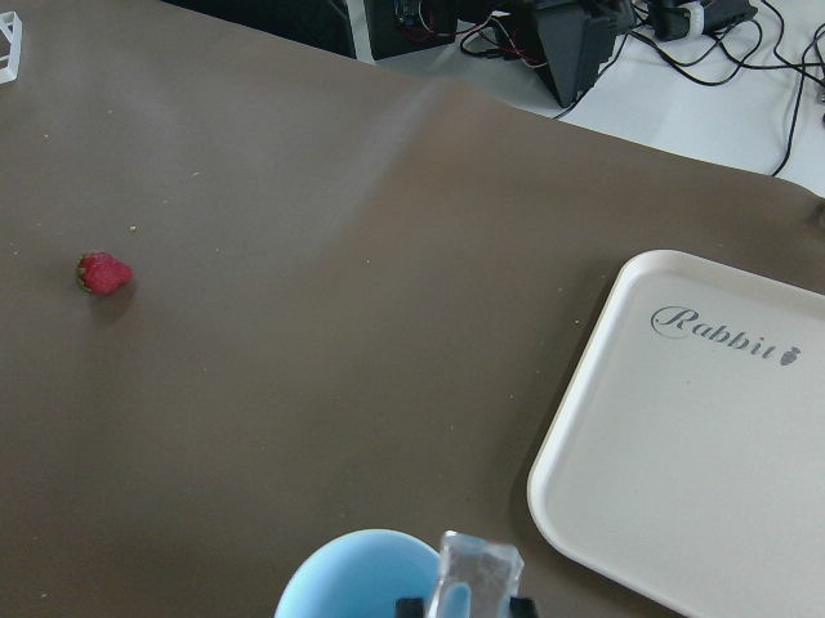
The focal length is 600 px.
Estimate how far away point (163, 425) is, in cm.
37.7
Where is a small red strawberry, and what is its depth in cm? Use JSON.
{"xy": [101, 273], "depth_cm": 42.8}
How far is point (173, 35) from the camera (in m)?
0.654
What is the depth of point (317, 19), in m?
0.656
